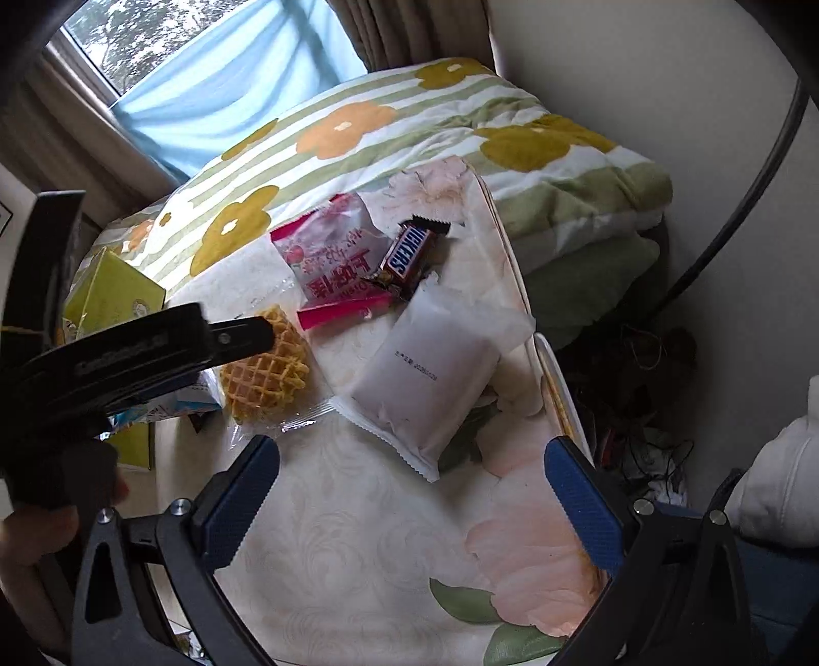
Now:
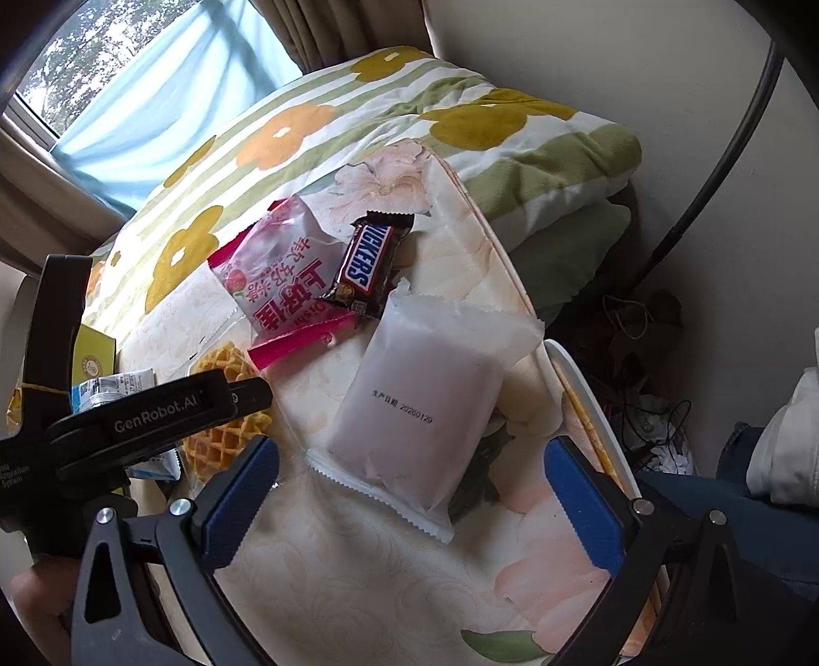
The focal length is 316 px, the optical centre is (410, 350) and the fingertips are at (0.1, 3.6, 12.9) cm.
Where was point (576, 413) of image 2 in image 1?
[550, 392]
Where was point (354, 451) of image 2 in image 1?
[372, 398]
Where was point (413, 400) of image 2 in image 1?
[424, 361]
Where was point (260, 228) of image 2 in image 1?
[322, 215]
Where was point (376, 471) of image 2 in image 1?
[387, 415]
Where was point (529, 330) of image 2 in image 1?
[524, 324]
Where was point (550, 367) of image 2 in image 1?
[535, 356]
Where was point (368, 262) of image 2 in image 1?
[408, 256]
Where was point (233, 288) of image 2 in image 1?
[291, 260]
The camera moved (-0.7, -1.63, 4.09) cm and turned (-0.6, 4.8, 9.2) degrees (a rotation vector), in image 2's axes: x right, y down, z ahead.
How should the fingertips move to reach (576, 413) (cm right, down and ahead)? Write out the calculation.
Match in image 1: (550, 392)
Lens distortion: too large to triangulate
Estimated depth ≈ 11.7 cm
Right of the camera ≈ 7.0 cm
Down from the camera ≈ 2.6 cm
From the fingertips = (right, down, depth) - fingertips = (7.0, 2.6, 11.7) - (0.1, 3.6, 12.9) = (6.9, -1.0, -1.2) cm
Would closing now pinch that exact spot? no
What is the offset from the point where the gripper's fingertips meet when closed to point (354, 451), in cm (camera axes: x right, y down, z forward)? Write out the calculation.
Match in image 1: (372, 398)
Lens distortion: too large to triangulate
Estimated depth ≈ 13.7 cm
Right of the camera ≈ -2.5 cm
Down from the camera ≈ 4.6 cm
From the fingertips = (right, down, depth) - fingertips = (-2.5, 4.6, 13.7) - (0.1, 3.6, 12.9) = (-2.6, 1.0, 0.8) cm
Would closing now pinch that exact spot? maybe
